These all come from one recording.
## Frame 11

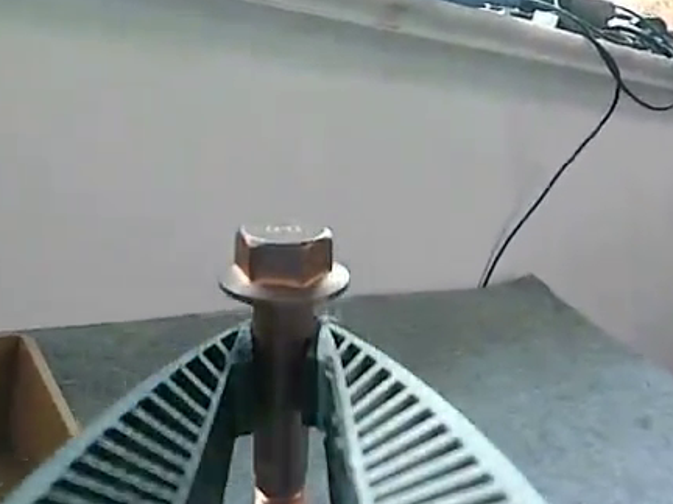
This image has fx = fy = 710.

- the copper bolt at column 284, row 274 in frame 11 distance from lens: 4.5 inches.
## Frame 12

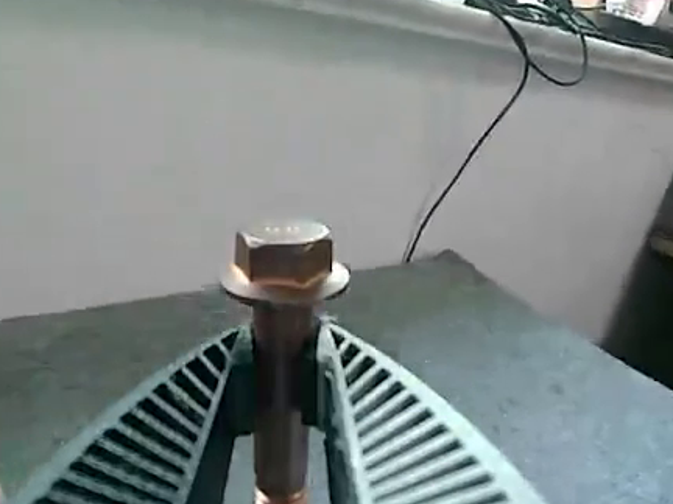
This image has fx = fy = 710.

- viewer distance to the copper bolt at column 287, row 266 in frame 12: 4.4 inches.
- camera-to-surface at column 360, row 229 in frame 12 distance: 25.1 inches.
